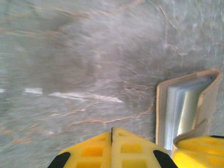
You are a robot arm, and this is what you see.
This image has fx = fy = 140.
the tan card holder at pixel (185, 105) z distance from camera: 16.0 centimeters
the spot at pixel (8, 82) z distance from camera: 11.2 centimeters
the spot at pixel (17, 78) z distance from camera: 11.3 centimeters
the spot at pixel (168, 53) z distance from camera: 14.8 centimeters
the spot at pixel (12, 71) z distance from camera: 11.0 centimeters
the spot at pixel (31, 148) z distance from camera: 13.9 centimeters
the spot at pixel (151, 5) or the spot at pixel (133, 83) in front: the spot at pixel (151, 5)
direct distance the spot at pixel (151, 5)–the tan card holder at pixel (185, 105): 11.5 centimeters
